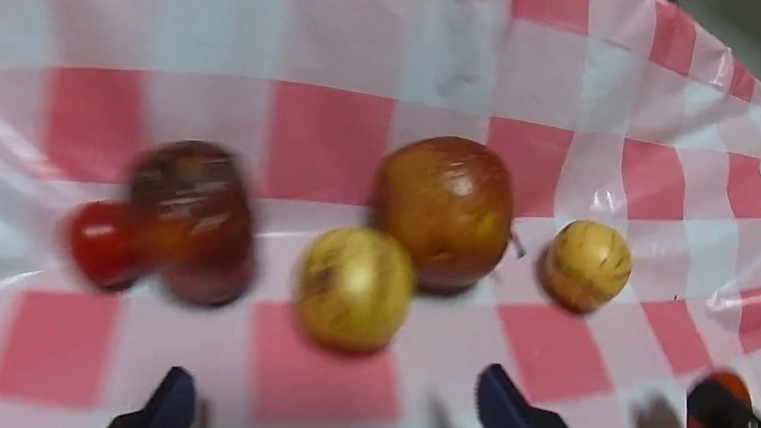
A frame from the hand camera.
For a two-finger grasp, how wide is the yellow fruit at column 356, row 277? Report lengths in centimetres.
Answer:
4.1 cm
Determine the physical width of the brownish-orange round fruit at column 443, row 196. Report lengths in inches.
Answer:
2.3 in
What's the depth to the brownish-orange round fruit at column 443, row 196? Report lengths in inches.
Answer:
6.2 in
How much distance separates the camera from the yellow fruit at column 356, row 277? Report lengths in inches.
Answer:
5.7 in
